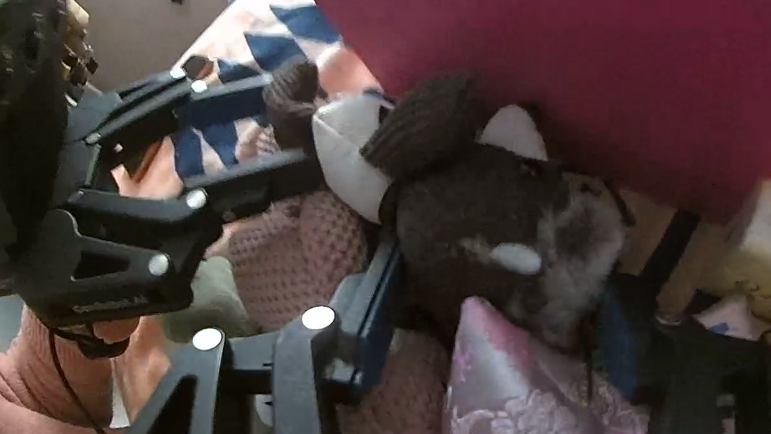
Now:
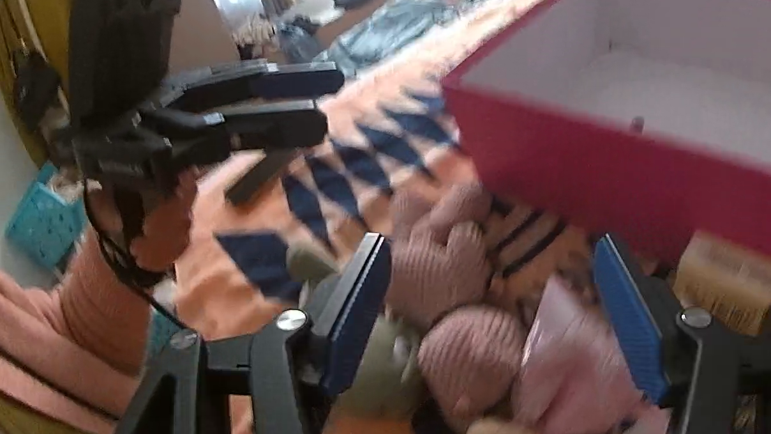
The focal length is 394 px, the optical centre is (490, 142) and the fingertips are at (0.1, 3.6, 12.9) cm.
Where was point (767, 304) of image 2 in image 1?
out of view
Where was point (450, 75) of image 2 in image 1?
out of view
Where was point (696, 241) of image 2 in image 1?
[769, 206]
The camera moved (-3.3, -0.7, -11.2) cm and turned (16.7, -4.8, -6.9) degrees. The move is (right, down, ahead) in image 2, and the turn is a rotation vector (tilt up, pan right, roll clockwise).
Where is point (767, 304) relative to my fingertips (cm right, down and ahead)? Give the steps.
In image 1: out of view, so can't triangulate
Depth ~ 13.9 cm
Right of the camera ~ 13.0 cm
Down from the camera ~ 7.6 cm
From the fingertips = (right, down, depth) - fingertips = (13.0, 7.6, 13.9) - (0.1, 3.6, 12.9) = (12.9, 4.0, 1.0) cm
Would the fingertips close on that exact spot? no
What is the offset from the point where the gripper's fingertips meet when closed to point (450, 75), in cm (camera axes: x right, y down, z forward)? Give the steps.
In image 1: out of view, so can't triangulate
Depth ~ 28.3 cm
Right of the camera = (x - centre x) * depth / focal length = (450 - 490) * 28.3 / 394 = -2.9 cm
Down from the camera = (y - centre y) * depth / focal length = (75 - 142) * 28.3 / 394 = -4.8 cm
From the fingertips = (right, down, depth) - fingertips = (-2.9, -4.8, 28.3) - (0.1, 3.6, 12.9) = (-3.0, -8.4, 15.4) cm
Would the fingertips close on that exact spot? no
